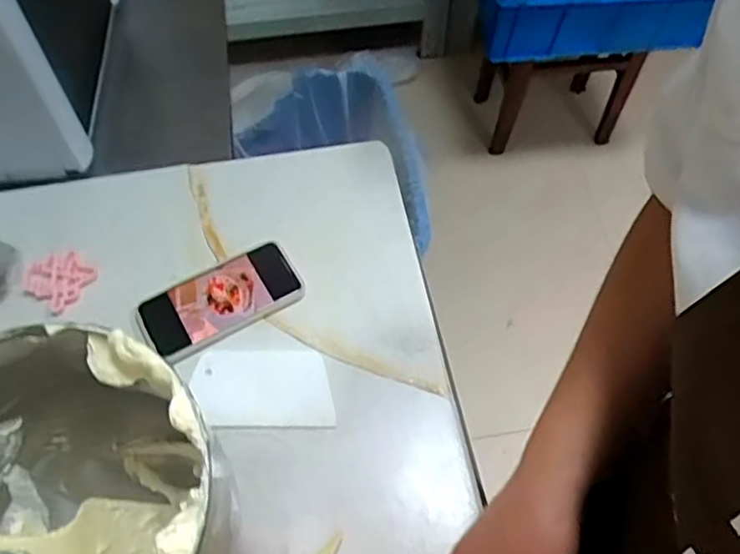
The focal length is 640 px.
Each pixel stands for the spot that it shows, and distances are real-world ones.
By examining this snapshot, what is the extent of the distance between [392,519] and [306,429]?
0.111 m

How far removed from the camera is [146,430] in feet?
1.783

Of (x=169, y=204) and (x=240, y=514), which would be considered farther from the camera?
(x=169, y=204)

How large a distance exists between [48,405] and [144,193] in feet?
0.968

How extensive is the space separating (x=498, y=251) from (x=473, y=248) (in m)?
0.076

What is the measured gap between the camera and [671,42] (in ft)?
4.966

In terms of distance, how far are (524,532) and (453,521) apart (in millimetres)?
185

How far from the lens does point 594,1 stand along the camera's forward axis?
1.241m

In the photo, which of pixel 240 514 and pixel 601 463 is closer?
pixel 601 463

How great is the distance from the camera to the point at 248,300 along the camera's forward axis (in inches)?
25.66

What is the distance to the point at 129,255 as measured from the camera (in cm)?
77.7

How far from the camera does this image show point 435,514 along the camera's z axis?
0.577 metres

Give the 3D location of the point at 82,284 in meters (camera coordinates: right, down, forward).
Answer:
(-0.290, 0.008, 0.649)

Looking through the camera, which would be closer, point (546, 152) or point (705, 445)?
point (705, 445)

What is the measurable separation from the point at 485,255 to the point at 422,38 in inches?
33.08

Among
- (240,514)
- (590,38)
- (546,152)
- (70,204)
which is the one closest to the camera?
(240,514)

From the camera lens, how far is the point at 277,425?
0.595m

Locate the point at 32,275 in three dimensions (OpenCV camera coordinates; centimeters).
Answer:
(-34.7, -0.1, 66.1)

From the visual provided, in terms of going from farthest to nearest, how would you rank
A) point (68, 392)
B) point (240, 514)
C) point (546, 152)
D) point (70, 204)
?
1. point (546, 152)
2. point (70, 204)
3. point (240, 514)
4. point (68, 392)

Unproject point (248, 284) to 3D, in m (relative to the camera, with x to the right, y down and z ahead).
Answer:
(-0.124, 0.007, 0.656)

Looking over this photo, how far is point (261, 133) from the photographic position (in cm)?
124.4

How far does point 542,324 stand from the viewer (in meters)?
1.748

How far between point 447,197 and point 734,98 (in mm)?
1476
